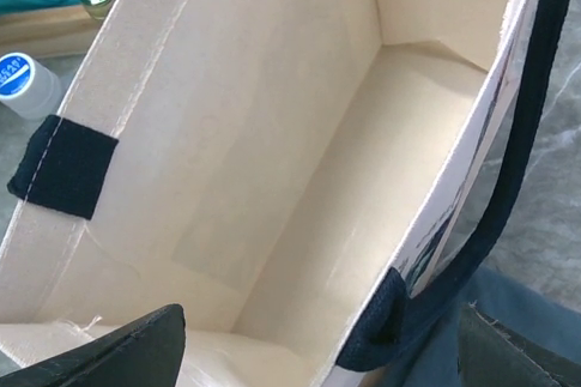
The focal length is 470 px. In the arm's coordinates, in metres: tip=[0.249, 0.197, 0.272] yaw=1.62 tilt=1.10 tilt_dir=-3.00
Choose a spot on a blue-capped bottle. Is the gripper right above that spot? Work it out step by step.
Blue-capped bottle: pixel (19, 82)
Going straight down, the gripper lands at: (381, 347)
Gap right in the picture ≈ -0.181 m
Gap up in the picture ≈ 0.136 m
Picture right, in the arm's axes = (cos(yaw), sin(yaw)) = (cos(1.62), sin(1.62)) = (-0.049, 0.999)
Picture up, in the arm's axes = (-sin(yaw), cos(yaw)) = (-0.999, -0.049)
Move = gap right × picture right + gap up × picture up = -0.181 × (-0.049, 0.999) + 0.136 × (-0.999, -0.049) = (-0.127, -0.187) m
Target = tip + move = (0.249, 0.197) + (-0.127, -0.187) = (0.122, 0.010) m
Length of the move = √((-0.127)² + (-0.187)²) = 0.226 m
Lined up (within 0.02 m)? 0.226 ≥ 0.02, so no
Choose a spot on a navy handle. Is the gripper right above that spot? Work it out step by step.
Navy handle: pixel (394, 320)
Going straight down, the gripper lands at: (381, 347)
Gap right in the picture ≈ 0.024 m
Gap up in the picture ≈ 0.001 m
Picture right, in the arm's axes = (cos(yaw), sin(yaw)) = (cos(1.62), sin(1.62)) = (-0.049, 0.999)
Picture up, in the arm's axes = (-sin(yaw), cos(yaw)) = (-0.999, -0.049)
Move = gap right × picture right + gap up × picture up = 0.024 × (-0.049, 0.999) + 0.001 × (-0.999, -0.049) = (-0.002, 0.024) m
Target = tip + move = (0.249, 0.197) + (-0.002, 0.024) = (0.247, 0.221) m
Length of the move = √((-0.002)² + 0.024²) = 0.024 m
Lined up (within 0.02 m)? 0.024 ≥ 0.02, so no
